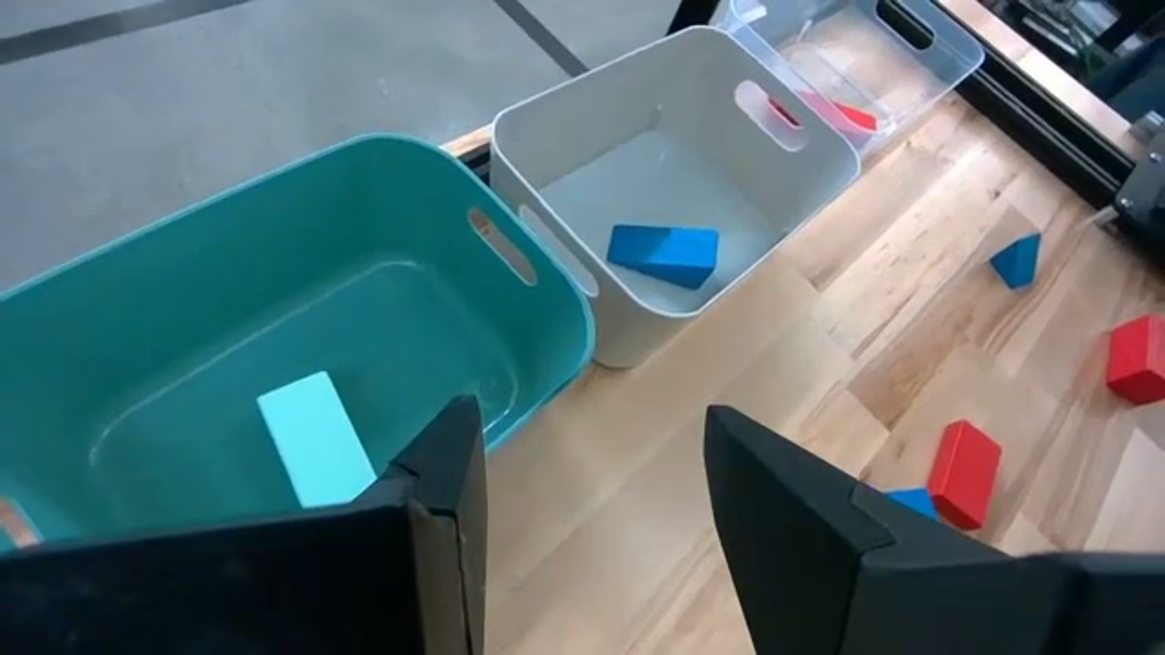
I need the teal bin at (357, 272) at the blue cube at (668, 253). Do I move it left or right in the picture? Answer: right
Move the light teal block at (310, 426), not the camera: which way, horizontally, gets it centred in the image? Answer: right
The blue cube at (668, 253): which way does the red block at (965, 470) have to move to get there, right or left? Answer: left
